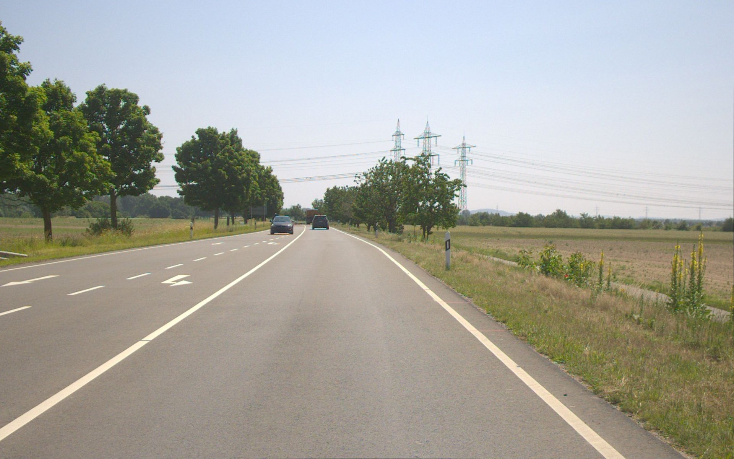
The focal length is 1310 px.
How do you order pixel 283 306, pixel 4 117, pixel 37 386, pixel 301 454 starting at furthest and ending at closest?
pixel 4 117 → pixel 283 306 → pixel 37 386 → pixel 301 454

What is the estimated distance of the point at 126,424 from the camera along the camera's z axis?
9.30m

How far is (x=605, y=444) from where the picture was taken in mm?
8649

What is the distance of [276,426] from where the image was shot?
9282 millimetres

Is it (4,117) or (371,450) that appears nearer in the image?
(371,450)

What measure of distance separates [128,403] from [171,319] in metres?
8.00

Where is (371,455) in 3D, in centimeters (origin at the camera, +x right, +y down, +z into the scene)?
(4, 144, 826)

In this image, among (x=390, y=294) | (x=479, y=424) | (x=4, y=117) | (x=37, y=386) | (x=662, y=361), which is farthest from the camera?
(x=4, y=117)

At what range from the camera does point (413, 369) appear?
1273 centimetres

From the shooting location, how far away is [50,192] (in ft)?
179

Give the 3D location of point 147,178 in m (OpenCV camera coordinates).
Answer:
(-11.98, -2.55, 72.20)

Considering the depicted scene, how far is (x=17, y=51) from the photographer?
138ft

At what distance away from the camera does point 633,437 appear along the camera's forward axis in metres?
8.90

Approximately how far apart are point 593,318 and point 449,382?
676cm

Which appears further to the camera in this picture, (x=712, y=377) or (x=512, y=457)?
(x=712, y=377)

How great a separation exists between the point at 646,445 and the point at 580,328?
8498 millimetres

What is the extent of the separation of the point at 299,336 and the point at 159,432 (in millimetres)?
6988

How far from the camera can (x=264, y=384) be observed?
11.5 m

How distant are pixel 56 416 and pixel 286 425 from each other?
1.73 metres

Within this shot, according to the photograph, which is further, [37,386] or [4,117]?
[4,117]

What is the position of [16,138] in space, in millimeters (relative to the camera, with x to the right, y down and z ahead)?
(-11130, -2736, 41843)

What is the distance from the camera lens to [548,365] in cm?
1305

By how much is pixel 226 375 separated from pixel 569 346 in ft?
13.2
